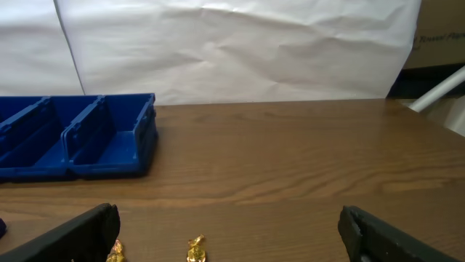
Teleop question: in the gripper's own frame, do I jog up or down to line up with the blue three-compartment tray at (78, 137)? down
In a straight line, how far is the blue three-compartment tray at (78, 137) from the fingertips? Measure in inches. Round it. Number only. 13
